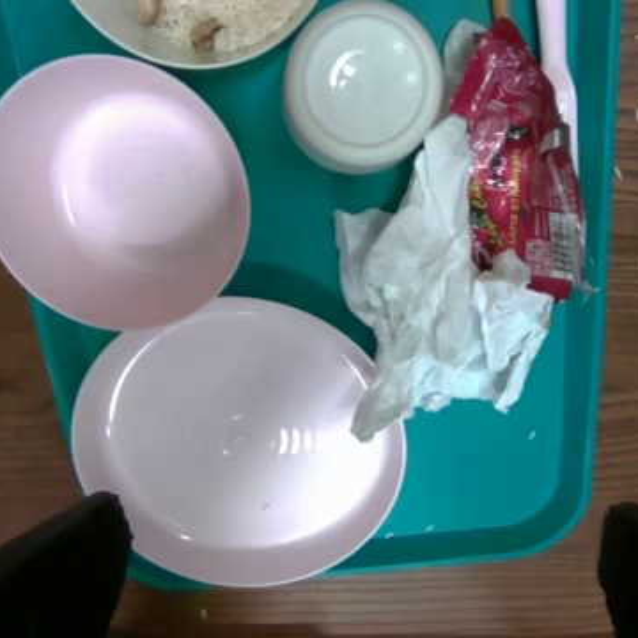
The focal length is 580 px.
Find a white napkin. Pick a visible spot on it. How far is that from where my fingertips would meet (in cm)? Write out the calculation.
Where the fingertips would meet: at (360, 524), depth ≈ 9.5 cm
White napkin: at (458, 319), depth ≈ 28.2 cm
Ahead = object depth − fingertip depth = 28.2 − 9.5 = 18.7 cm
Right of the fingertips ≈ 4.6 cm
Down from the fingertips ≈ -3.4 cm
Straight-line distance = √(ahead² + right² + down²) = √(18.7² + 4.6² + (-3.4)²) = 19.6 cm
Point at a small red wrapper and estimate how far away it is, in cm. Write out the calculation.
Location: (525, 192)
Edge pixels: (472, 169), (567, 154)
Apparent span = √((567 − 472)² + (169 − 154)²) = 96 px
True span ≈ 4.3 cm
Depth = focal length × true span ÷ apparent span = 580 × 4.3 ÷ 96 = 26.0 cm
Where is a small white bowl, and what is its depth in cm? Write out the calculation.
Location: (362, 91)
Edge pixels: (286, 86), (442, 86)
Apparent span = 442 − 286 = 156 px
True span ≈ 5.6 cm
Depth = focal length × true span ÷ apparent span = 580 × 5.6 ÷ 156 = 20.8 cm
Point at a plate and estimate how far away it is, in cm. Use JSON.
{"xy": [220, 392], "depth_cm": 33.2}
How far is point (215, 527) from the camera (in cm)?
36.0
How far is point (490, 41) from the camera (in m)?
0.238
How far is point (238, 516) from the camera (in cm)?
35.9
